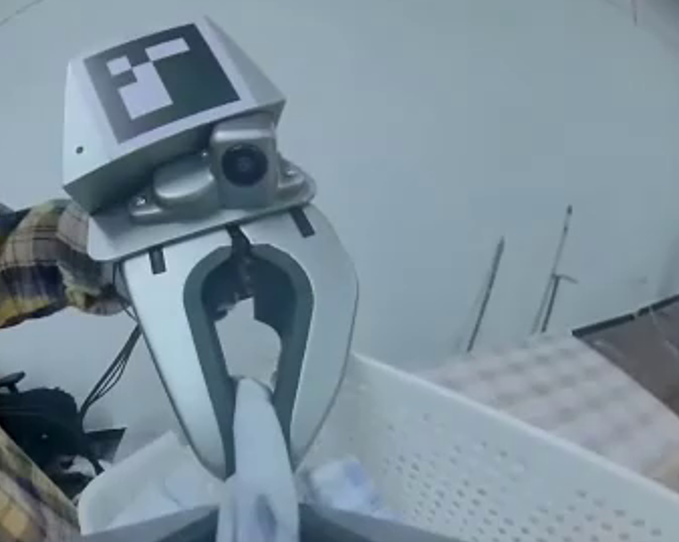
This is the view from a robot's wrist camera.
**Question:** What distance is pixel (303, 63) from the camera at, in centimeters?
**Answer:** 105.6 centimeters

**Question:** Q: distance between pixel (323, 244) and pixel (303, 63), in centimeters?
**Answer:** 118.7 centimeters

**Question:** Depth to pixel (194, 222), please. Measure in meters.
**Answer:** 0.129 meters

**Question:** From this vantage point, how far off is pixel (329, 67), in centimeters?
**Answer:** 108.4 centimeters

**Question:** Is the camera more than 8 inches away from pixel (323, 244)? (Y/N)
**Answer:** N

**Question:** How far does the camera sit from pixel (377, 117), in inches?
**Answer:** 46.7 inches

